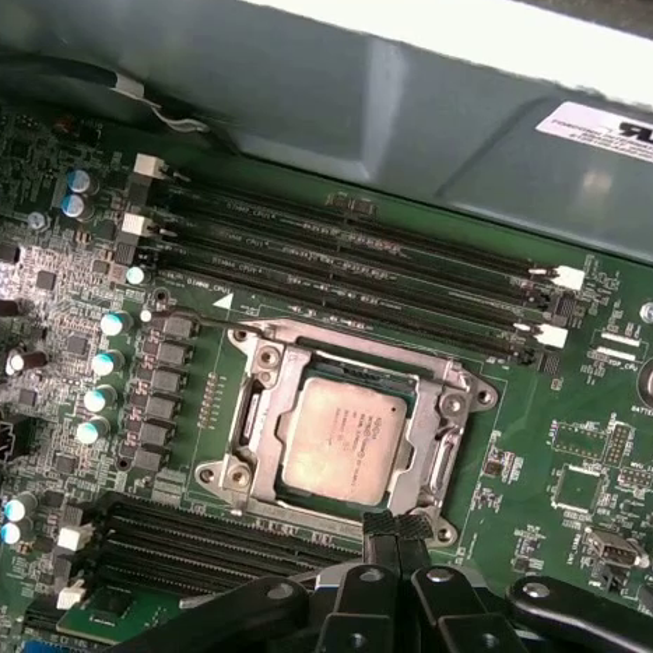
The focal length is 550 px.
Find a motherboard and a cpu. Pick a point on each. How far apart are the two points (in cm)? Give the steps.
Motherboard: at (571, 464), depth ~ 21.1 cm
Cpu: at (348, 438), depth ~ 20.1 cm
Gap across the image ~ 8.6 cm
Depth gap = 21.1 - 20.1 = 1.0 cm
Straight-line distance = sqrt(gap across the image**2 + depth gap**2) = sqrt(8.6**2 + 1.0**2) = 8.7 cm
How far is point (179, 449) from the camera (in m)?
0.210
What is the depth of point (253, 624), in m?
0.094
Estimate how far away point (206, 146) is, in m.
0.198
